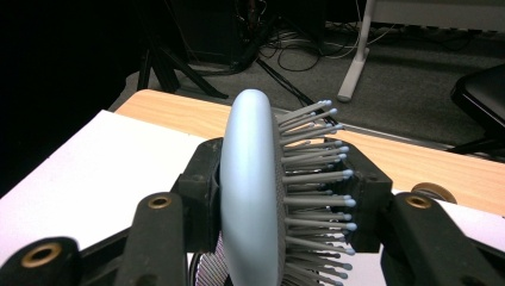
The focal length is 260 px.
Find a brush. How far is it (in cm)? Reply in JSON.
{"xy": [290, 169], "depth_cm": 9.0}
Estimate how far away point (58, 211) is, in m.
0.346
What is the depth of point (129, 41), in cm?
139.8
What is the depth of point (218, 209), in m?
0.078
